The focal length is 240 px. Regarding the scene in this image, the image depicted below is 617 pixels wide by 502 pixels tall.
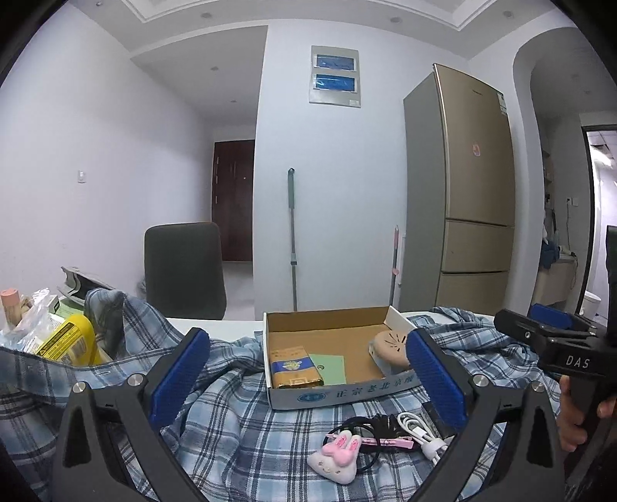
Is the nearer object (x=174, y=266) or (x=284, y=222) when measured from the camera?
(x=174, y=266)

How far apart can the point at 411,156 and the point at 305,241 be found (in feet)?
2.749

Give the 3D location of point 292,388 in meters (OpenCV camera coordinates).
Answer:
(-0.018, 0.146, 0.243)

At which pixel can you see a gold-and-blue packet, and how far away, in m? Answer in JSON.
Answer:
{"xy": [293, 367], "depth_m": 0.277}

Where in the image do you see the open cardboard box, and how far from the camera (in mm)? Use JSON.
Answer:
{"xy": [328, 394], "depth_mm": 236}

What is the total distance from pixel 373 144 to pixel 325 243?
27.15 inches

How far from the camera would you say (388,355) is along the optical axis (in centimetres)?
28.0

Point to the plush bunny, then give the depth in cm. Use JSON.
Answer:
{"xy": [339, 458], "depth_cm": 14.5}

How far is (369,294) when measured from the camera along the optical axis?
59.00 inches

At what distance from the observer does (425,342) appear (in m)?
0.092

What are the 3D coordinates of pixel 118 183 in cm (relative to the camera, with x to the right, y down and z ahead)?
(-161.0, -65.7, 145.0)

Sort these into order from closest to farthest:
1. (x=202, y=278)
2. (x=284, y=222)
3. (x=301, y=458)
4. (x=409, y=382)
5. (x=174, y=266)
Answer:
(x=301, y=458) < (x=409, y=382) < (x=174, y=266) < (x=202, y=278) < (x=284, y=222)

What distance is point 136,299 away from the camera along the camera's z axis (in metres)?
0.229

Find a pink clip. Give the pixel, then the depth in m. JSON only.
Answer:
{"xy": [386, 442], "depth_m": 0.167}

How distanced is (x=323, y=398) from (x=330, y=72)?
1.673 m

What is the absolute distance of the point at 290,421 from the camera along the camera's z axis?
8.63 inches

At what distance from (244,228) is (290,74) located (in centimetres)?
296.3

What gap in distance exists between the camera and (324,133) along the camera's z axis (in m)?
1.280

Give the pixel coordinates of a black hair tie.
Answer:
(366, 425)

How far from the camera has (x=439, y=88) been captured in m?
0.785

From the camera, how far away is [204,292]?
1.024 meters

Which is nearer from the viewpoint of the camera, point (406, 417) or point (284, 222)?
point (406, 417)
